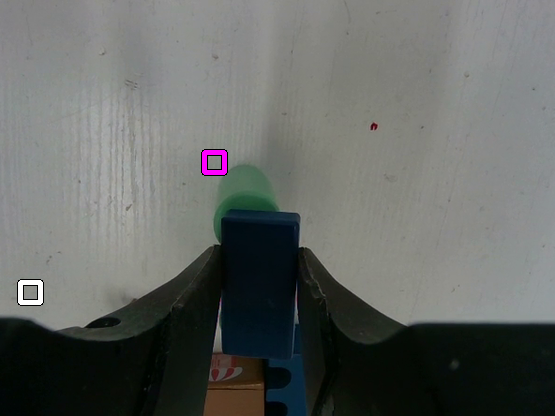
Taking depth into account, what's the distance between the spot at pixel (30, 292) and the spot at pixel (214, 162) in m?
0.135
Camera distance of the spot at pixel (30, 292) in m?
0.215
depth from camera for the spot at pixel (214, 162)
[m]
0.204
